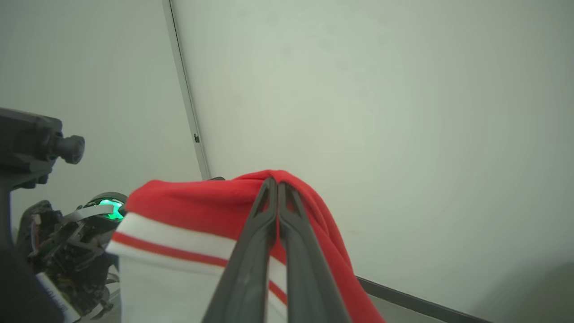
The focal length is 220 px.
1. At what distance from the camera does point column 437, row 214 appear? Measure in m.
0.491 meters
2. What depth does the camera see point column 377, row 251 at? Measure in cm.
61.8 centimeters
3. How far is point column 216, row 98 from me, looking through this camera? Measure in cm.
78.8 centimeters
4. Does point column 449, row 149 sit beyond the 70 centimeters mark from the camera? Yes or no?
no
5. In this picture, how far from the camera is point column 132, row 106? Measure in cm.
67.1 centimeters
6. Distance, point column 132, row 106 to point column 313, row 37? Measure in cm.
57.7 centimeters
